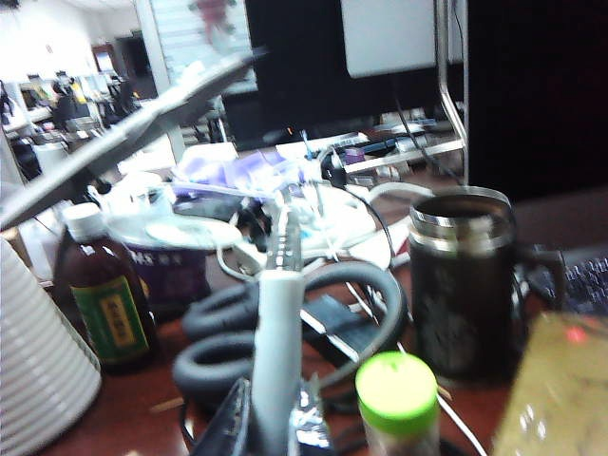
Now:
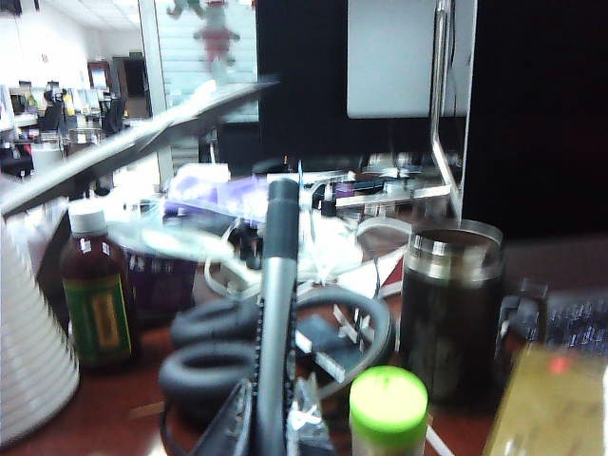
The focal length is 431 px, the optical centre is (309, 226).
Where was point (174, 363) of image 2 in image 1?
[185, 359]
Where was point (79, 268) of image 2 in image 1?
[83, 273]
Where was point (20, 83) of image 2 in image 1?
[29, 77]
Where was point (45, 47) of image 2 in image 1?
[48, 37]
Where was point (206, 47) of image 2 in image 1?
[203, 17]
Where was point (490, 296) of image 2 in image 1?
[501, 265]
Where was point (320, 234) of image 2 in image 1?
[328, 207]
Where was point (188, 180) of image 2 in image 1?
[195, 162]
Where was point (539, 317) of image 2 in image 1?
[555, 280]
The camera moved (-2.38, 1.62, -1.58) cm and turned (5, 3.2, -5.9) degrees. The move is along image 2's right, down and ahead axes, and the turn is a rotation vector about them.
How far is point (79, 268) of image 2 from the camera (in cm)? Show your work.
In image 1: (83, 273)
Lens distortion: small
With the camera's turn undone = (83, 273) rotated by (-5, -3.2, 5.9) degrees = (43, 288)
Parallax in x = 43 - 79 = -36 px
Pixels from centre = 43 - 309 = -266 px
Depth = (focal length * move right - pixels from centre * move ahead) / parallax = (431 * (-2.38) - (-266) * (-1.58)) / (-36) = (-1025.78 - 420.28) / (-36) = -1446.06 / (-36) = 40.2 cm
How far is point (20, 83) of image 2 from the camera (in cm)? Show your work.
In image 1: (29, 77)
Lens distortion: small
With the camera's turn undone = (29, 77) rotated by (-5, -3.2, 5.9) degrees = (18, 84)
Parallax in x = 18 - 20 = -2 px, too small to triangulate
Estimated depth ~ 477.4 cm
